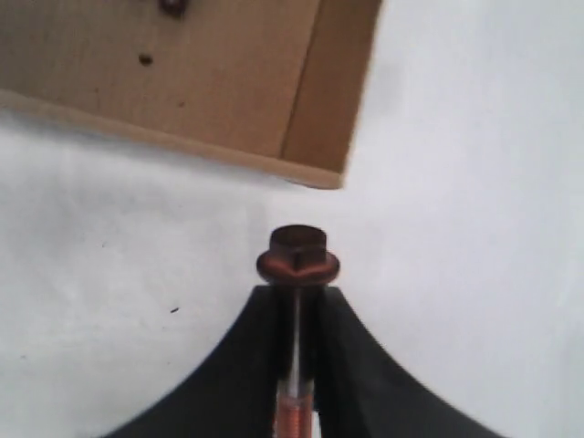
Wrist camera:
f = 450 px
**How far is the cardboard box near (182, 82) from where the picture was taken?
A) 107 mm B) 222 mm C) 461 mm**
B

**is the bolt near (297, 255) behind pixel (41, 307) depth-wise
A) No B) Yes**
A

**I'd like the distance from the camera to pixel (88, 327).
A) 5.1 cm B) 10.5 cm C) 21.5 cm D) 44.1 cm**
C

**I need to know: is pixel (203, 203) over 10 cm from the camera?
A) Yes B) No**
A

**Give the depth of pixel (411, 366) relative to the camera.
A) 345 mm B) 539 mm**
A

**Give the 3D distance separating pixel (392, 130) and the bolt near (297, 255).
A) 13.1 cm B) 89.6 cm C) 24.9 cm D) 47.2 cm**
C

